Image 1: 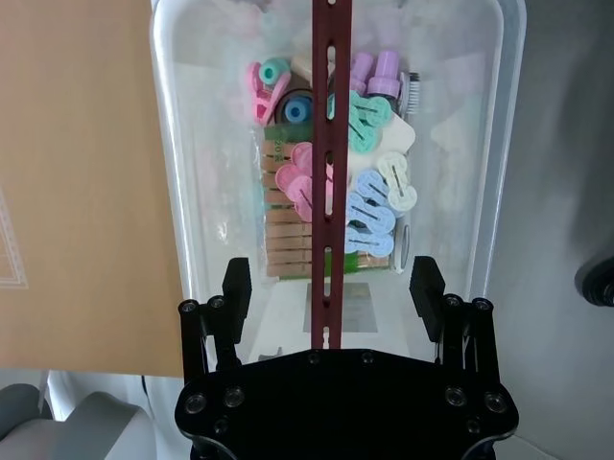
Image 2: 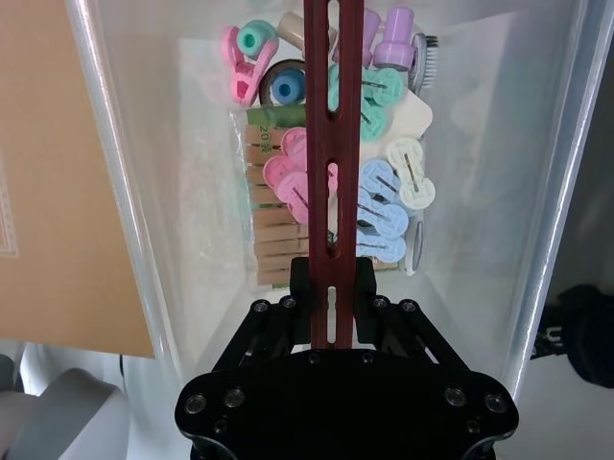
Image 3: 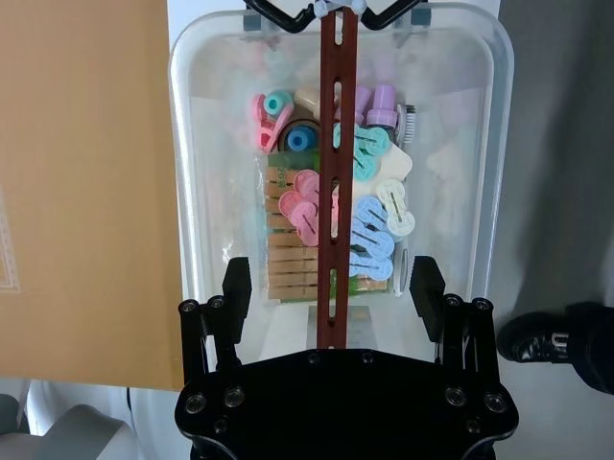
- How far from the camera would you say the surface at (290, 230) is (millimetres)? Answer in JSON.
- {"estimate_mm": 366}
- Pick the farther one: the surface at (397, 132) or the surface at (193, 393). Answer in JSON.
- {"estimate": "surface at (397, 132)"}
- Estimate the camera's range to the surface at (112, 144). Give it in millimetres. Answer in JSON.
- {"estimate_mm": 425}
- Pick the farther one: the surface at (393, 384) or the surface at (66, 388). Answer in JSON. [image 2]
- {"estimate": "surface at (66, 388)"}
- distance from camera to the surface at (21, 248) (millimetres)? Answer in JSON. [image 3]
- {"estimate_mm": 469}
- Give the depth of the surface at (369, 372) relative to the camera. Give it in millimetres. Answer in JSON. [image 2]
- {"estimate_mm": 117}
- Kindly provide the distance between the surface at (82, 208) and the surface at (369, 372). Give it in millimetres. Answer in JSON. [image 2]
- {"estimate_mm": 463}
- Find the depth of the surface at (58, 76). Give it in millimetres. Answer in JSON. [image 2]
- {"estimate_mm": 414}
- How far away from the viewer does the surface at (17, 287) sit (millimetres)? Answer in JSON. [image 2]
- {"estimate_mm": 508}
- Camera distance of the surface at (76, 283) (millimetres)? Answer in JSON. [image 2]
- {"estimate_mm": 501}
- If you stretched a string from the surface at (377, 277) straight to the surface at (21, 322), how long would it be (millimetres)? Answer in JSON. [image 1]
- {"estimate_mm": 489}
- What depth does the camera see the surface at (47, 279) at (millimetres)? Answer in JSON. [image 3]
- {"estimate_mm": 478}
